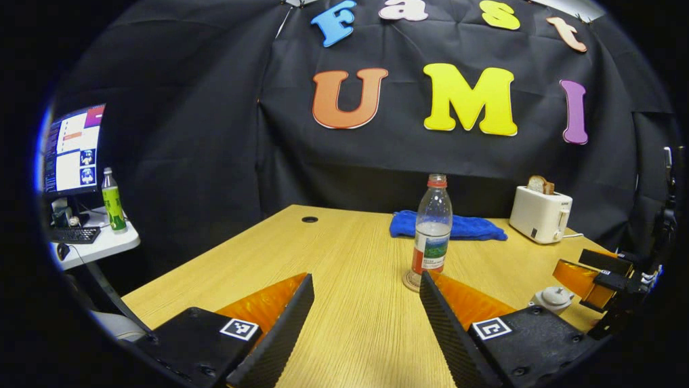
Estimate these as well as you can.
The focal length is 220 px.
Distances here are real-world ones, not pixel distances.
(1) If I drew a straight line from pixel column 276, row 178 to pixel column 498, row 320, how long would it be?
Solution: 34.5 in.
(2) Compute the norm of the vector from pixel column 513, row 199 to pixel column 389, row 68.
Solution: 28.4 in.
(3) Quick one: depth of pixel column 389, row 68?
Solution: 26.6 in.
